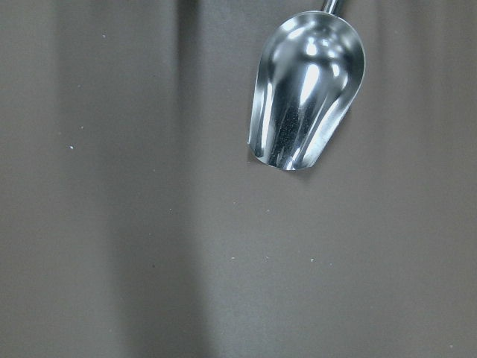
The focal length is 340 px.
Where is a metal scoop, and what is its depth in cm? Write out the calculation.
Position in the image: (310, 74)
Edge pixels: (258, 73), (356, 94)
Span in the image = sqrt((356 - 258)^2 + (94 - 73)^2) = 100 px
Physical span: about 9.5 cm
Distance from the camera = focal length * physical span / span in the image = 340 * 9.5 / 100 = 32.3 cm
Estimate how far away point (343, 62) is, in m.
0.324
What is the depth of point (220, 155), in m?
0.356
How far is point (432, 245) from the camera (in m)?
0.363
